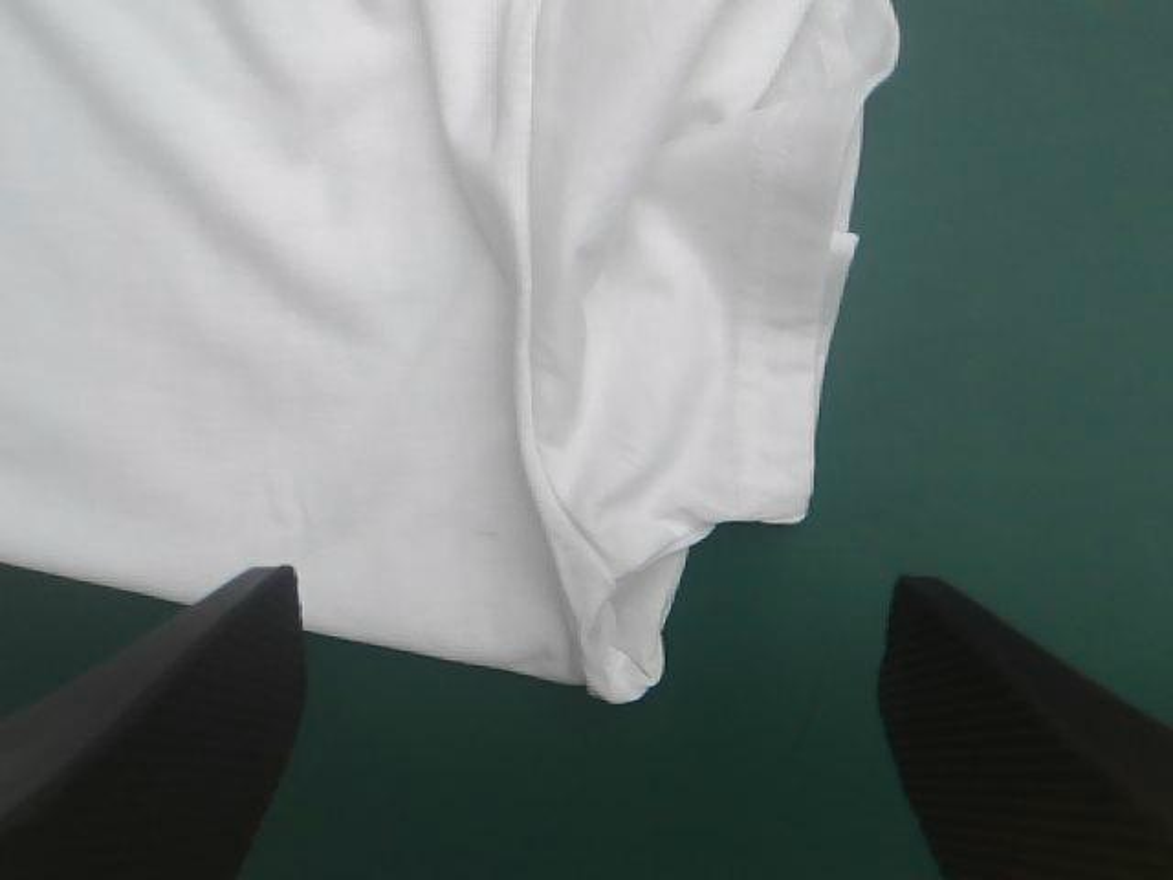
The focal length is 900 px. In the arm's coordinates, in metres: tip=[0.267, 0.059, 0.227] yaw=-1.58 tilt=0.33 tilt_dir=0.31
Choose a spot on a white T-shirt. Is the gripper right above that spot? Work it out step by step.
White T-shirt: pixel (433, 303)
Going straight down, the gripper lands at: (638, 487)
Offset right in the picture ≈ -0.060 m
Offset up in the picture ≈ 0.051 m
Picture right, in the arm's axes = (cos(yaw), sin(yaw)) = (cos(-1.58), sin(-1.58)) = (-0.009, -1.000)
Picture up, in the arm's axes = (-sin(yaw), cos(yaw)) = (1.000, -0.009)
Move = offset right × picture right + offset up × picture up = -0.060 × (-0.009, -1.000) + 0.051 × (1.000, -0.009) = (0.052, 0.060) m
New position = tip + move = (0.267, 0.059) + (0.052, 0.060) = (0.319, 0.119) m
Distance to move = √(0.052² + 0.060²) = 0.079 m
Lined up (within 0.02 m)? 0.079 ≥ 0.02, so no
